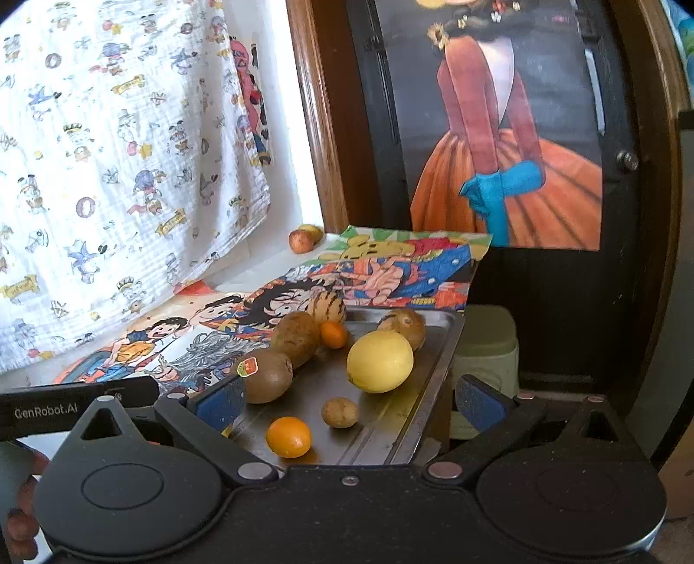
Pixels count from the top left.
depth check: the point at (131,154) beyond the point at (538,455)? yes
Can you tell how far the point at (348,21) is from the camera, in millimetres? about 735mm
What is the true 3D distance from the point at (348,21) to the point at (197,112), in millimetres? about 626mm
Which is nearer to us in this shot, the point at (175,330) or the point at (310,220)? the point at (175,330)
